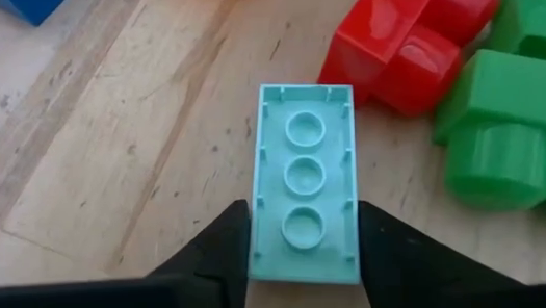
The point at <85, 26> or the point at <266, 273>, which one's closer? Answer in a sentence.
The point at <266, 273> is closer.

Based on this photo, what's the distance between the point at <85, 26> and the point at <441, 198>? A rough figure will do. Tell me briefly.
About 6 in.

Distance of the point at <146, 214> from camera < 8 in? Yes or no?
yes

